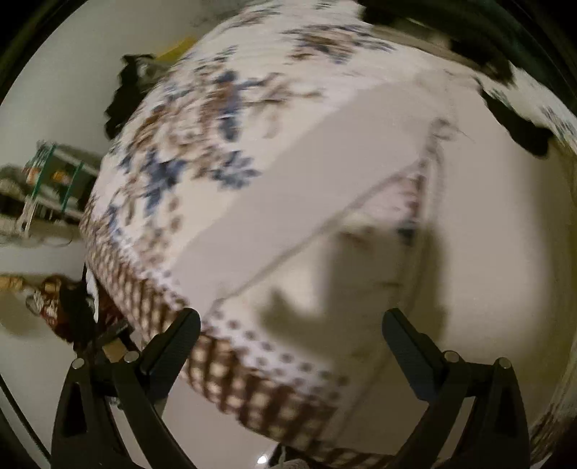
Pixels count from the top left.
**Question:** Any plain white garment in view?
**Answer:** Yes.

**Question:** Find the patterned cloth and give the pixel.
**Answer:** (202, 173)

